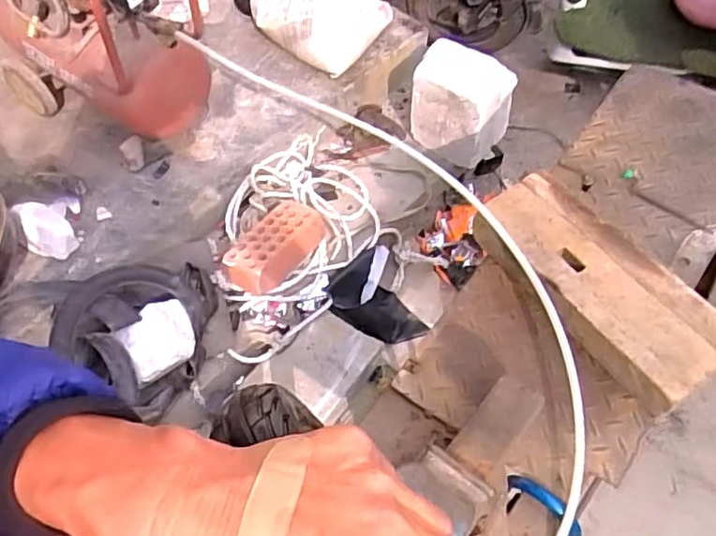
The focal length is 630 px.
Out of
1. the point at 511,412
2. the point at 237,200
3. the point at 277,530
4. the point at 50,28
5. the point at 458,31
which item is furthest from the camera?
the point at 458,31

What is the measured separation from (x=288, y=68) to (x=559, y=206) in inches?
37.08

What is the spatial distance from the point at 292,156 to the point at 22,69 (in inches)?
24.28

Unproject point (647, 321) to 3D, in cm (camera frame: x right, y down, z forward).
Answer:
(37.7, 7.0, 82.8)

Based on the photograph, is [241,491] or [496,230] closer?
[241,491]

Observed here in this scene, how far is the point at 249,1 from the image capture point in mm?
1650

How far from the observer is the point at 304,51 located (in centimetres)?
154.3

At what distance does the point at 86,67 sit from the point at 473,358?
98.5cm

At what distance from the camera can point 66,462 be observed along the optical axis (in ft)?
0.889

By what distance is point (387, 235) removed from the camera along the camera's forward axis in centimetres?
151.7

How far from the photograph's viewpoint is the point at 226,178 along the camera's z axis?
4.696ft

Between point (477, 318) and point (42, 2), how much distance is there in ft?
3.423

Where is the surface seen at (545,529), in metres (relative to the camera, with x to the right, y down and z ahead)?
(0.228, 0.317, 0.768)

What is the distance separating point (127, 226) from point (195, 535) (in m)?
1.224

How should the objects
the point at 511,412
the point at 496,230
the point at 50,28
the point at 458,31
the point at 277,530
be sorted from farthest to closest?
the point at 458,31 > the point at 50,28 > the point at 496,230 > the point at 511,412 > the point at 277,530

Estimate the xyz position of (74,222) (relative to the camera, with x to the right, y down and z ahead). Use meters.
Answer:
(-0.613, -0.098, 1.372)

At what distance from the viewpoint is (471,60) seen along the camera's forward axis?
1.451 meters

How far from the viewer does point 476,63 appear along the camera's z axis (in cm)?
144.9

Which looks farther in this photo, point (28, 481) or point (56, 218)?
point (56, 218)

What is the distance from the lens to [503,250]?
0.944 meters

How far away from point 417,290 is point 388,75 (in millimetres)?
579

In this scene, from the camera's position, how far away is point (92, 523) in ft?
0.830

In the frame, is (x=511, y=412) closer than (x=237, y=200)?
Yes
